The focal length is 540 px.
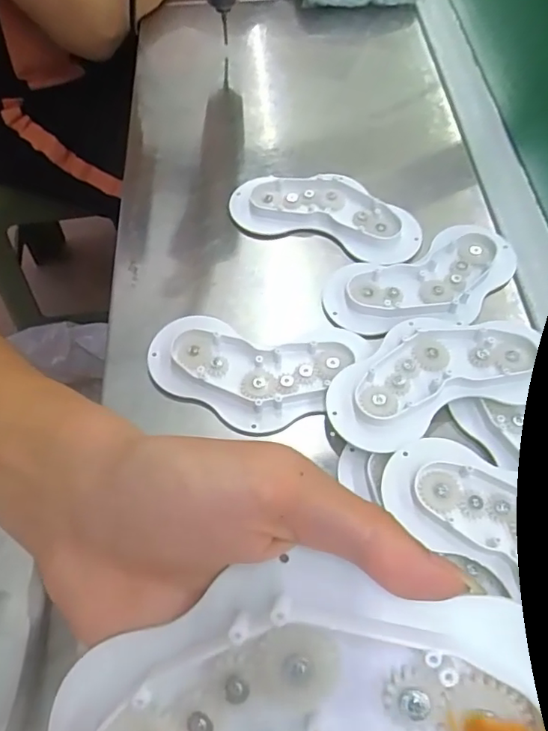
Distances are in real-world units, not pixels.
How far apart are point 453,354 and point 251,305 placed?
0.471ft

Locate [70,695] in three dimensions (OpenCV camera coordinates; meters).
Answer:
(-0.062, 0.100, 0.165)

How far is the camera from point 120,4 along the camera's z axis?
537 mm

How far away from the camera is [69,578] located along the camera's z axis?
6.49 inches

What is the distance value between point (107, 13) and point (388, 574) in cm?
59.2

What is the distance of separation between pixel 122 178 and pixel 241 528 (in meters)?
0.670

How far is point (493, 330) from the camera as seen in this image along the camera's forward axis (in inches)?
13.80

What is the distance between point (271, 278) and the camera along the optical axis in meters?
0.408

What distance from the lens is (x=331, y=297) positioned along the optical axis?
1.266 feet

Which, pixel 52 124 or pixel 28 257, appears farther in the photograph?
pixel 28 257

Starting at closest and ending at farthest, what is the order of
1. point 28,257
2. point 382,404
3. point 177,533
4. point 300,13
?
1. point 177,533
2. point 382,404
3. point 300,13
4. point 28,257

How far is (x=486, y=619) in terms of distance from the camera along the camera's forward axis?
14.9 centimetres

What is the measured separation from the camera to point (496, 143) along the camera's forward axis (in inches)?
21.78

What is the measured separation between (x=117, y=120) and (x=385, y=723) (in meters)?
0.693

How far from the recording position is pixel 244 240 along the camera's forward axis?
1.387 feet

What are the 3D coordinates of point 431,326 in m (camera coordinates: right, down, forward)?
(0.105, -0.026, 0.362)

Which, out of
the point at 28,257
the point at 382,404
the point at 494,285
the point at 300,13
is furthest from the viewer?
the point at 28,257

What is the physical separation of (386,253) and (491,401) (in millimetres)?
138

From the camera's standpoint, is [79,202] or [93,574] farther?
[79,202]

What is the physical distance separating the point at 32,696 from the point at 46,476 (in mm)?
247

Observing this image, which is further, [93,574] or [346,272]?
[346,272]

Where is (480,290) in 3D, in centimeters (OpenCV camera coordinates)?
(14.7, -5.4, 38.8)

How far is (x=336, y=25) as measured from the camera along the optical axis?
591mm
